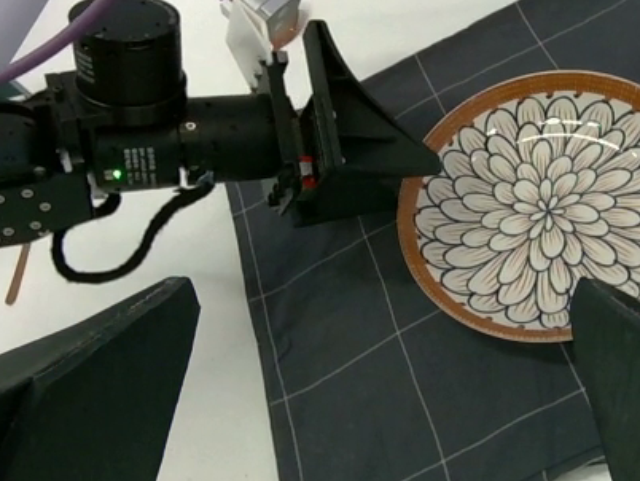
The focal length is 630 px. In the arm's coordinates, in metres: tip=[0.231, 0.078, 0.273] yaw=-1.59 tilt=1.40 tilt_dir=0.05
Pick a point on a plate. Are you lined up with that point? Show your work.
Plate: pixel (553, 201)
Going straight down, the gripper lands at: (550, 453)
Gap right in the picture: about 0.023 m
Gap up in the picture: about 0.165 m
Picture right, in the arm's axes = (cos(yaw), sin(yaw)) = (cos(-1.59), sin(-1.59)) = (-0.019, -1.000)
Picture up, in the arm's axes = (-sin(yaw), cos(yaw)) = (1.000, -0.019)
Move = gap right * picture right + gap up * picture up = 0.023 * (-0.019, -1.000) + 0.165 * (1.000, -0.019) = (0.165, -0.026) m
Goal = tip + move = (0.231, 0.078) + (0.165, -0.026) = (0.396, 0.052) m
Distance to move = sqrt(0.165^2 + (-0.026)^2) = 0.167 m
Lined up (within 0.02 m)? 0.167 >= 0.02, so no
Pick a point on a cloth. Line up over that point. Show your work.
Cloth: pixel (401, 408)
Going straight down, the gripper lands at: (550, 453)
Gap right in the picture: about -0.092 m
Gap up in the picture: about 0.033 m
Picture right, in the arm's axes = (cos(yaw), sin(yaw)) = (cos(-1.59), sin(-1.59)) = (-0.019, -1.000)
Picture up, in the arm's axes = (-sin(yaw), cos(yaw)) = (1.000, -0.019)
Move = gap right * picture right + gap up * picture up = -0.092 * (-0.019, -1.000) + 0.033 * (1.000, -0.019) = (0.035, 0.091) m
Goal = tip + move = (0.231, 0.078) + (0.035, 0.091) = (0.266, 0.169) m
Distance to move = sqrt(0.035^2 + 0.091^2) = 0.097 m
Lined up to begin with (within 0.02 m)? 0.097 >= 0.02, so no
